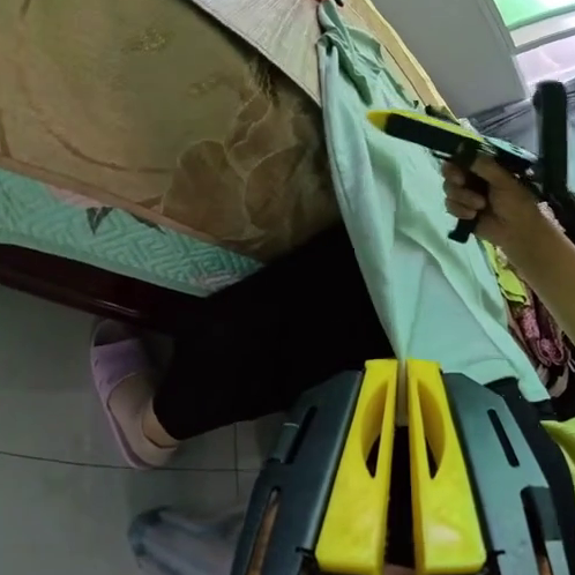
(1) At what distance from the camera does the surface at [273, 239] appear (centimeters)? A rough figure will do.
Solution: 36 centimeters
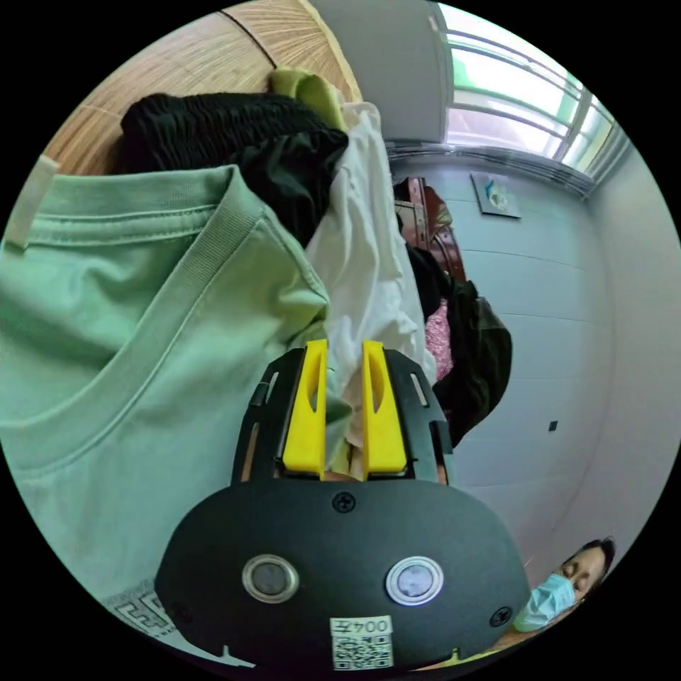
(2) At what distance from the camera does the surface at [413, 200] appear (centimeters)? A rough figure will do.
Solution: 130 centimeters
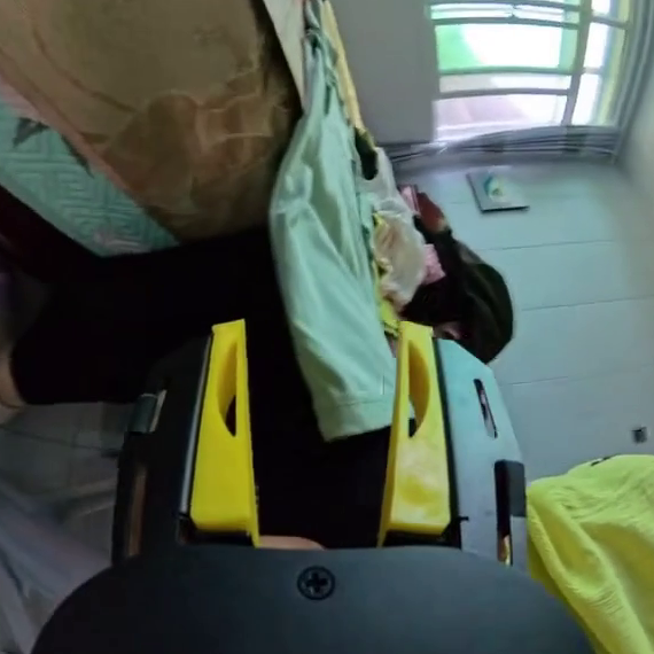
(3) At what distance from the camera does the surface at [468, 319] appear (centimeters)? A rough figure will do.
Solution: 108 centimeters
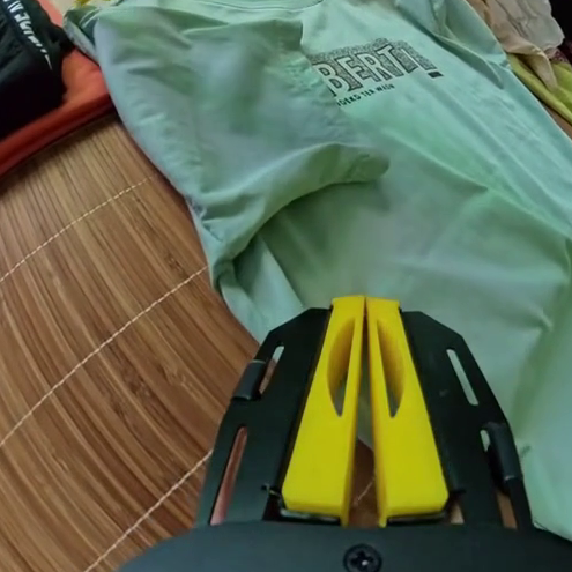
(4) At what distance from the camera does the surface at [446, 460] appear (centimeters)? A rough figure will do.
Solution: 6 centimeters
